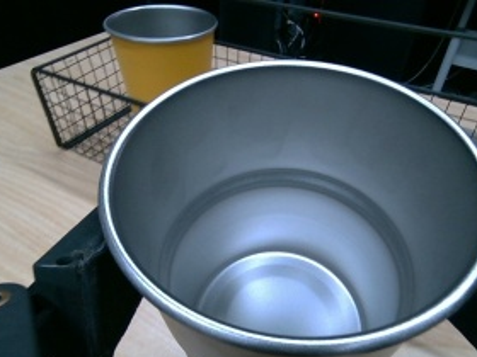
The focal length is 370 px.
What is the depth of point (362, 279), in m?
0.11
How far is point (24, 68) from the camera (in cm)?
48.5
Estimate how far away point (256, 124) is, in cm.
9.9
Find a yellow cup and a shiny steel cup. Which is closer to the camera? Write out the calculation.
Yellow cup: pixel (162, 29), depth ~ 31.8 cm
Shiny steel cup: pixel (300, 213), depth ~ 12.1 cm
Comparison: 12.1 < 31.8
Closer to the camera: shiny steel cup
